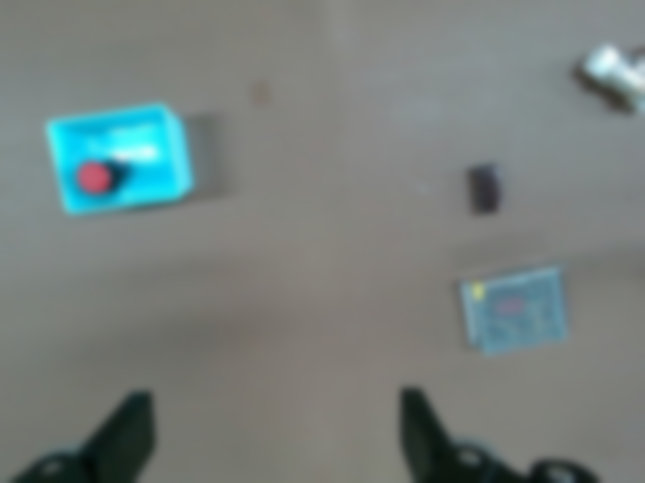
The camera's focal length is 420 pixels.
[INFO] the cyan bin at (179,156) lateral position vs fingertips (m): 0.144 left
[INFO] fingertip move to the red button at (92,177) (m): 0.236 left / 0.107 up / 0.326 forward
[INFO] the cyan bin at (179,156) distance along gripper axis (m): 0.358
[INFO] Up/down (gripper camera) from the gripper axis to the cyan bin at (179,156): up
